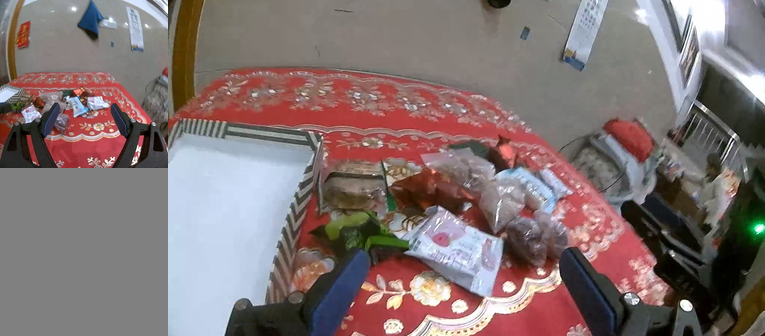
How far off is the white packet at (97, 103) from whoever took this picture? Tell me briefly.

Somewhere near 25.5 cm.

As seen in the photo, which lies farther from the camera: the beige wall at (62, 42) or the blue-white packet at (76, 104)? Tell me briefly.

the beige wall

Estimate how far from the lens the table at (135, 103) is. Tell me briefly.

27.2 cm or so.

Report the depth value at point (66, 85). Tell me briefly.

Maybe 42.1 cm.

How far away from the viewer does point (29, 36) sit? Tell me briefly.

53.9 cm, roughly.

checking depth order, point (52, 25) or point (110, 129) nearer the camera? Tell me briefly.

Closer: point (110, 129)

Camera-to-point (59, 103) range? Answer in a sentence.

Its depth is about 22.6 cm.

